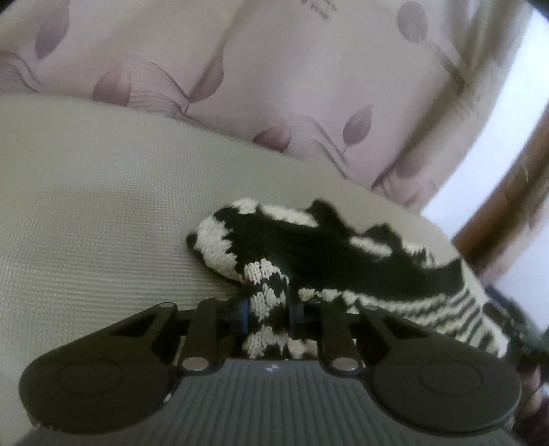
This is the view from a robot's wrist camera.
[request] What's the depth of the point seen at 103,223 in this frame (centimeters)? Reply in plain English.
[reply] The camera is separated from the point seen at 103,223 by 14.9 centimetres.
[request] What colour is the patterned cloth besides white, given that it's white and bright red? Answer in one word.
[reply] Black
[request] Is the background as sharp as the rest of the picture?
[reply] No, the background at the top is blurry.
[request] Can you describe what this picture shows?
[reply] A bunched-up black-and-white patterned cloth item lies on a plain beige surface. Dark gripper parts show in front of it along the bottom of the picture. Behind the surface there is a pale pinkish area with darker blotches.
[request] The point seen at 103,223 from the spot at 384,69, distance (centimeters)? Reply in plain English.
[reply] The 3D distance between the point seen at 103,223 and the spot at 384,69 comes to 43.9 centimetres.
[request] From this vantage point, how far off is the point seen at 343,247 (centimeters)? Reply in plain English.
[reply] The range from the camera to the point seen at 343,247 is 19.8 centimetres.
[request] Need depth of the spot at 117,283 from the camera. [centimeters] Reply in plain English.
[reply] The camera is separated from the spot at 117,283 by 12.7 centimetres.
